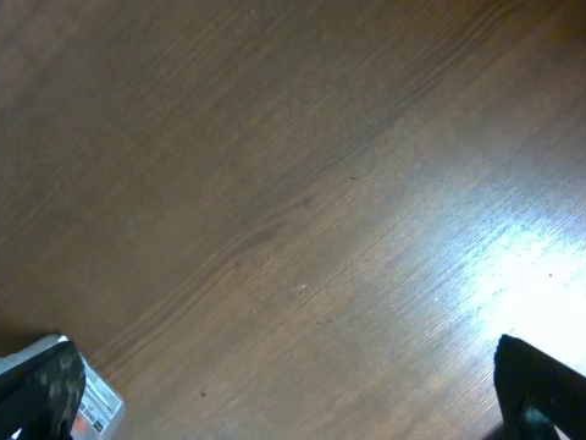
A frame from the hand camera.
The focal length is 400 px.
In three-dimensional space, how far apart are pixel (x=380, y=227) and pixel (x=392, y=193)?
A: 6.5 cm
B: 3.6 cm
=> B
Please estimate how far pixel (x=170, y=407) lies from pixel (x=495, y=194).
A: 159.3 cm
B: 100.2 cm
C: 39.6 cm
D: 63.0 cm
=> C
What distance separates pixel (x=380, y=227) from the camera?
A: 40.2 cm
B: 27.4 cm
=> A
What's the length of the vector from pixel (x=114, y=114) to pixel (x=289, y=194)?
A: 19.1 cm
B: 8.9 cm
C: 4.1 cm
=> A
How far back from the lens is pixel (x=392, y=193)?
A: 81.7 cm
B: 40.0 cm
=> B
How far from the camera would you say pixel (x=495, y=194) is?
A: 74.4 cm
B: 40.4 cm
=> B
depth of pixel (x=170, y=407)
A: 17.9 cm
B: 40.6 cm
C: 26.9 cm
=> B
